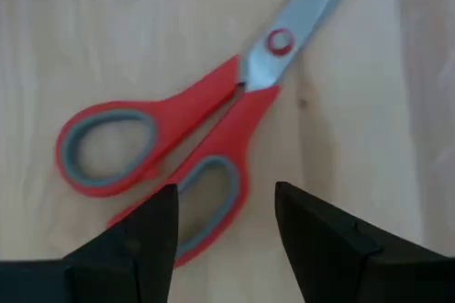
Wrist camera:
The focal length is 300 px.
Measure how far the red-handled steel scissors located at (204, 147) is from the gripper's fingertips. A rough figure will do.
Something like 0.02 m.
